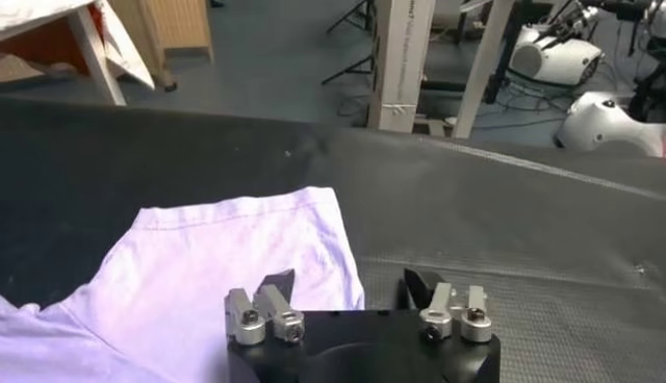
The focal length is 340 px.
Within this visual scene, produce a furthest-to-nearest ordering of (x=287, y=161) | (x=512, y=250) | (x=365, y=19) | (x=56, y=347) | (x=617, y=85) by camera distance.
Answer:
(x=365, y=19)
(x=617, y=85)
(x=287, y=161)
(x=512, y=250)
(x=56, y=347)

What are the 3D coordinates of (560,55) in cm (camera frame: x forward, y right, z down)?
(211.3, 140.2, -88.3)

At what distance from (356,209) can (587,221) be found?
0.602 ft

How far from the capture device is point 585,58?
212.7 cm

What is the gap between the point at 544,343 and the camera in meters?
0.20

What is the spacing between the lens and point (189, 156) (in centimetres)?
31.8

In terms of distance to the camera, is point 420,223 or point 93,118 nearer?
point 420,223

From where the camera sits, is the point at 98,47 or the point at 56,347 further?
the point at 98,47

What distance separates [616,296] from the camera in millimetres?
222

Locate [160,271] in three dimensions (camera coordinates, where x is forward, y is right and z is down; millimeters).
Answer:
(224, -115, 48)

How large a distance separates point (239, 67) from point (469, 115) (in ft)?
6.00

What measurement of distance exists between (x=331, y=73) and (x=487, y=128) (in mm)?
1148

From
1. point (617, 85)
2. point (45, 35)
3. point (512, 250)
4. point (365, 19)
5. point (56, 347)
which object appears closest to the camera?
point (56, 347)

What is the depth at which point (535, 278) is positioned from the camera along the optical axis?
0.23m

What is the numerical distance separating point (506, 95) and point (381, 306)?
7.549ft

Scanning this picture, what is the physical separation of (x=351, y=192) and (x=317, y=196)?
0.094 ft

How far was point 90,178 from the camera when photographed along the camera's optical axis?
11.60 inches

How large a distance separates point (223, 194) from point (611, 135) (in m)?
1.71

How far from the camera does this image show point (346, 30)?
310.0 cm

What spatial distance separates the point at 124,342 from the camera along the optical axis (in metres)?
0.19

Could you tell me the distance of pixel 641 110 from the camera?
1.49 metres

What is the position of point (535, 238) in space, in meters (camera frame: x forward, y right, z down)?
(0.255, 0.150, 0.031)

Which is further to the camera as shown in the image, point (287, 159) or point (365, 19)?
point (365, 19)
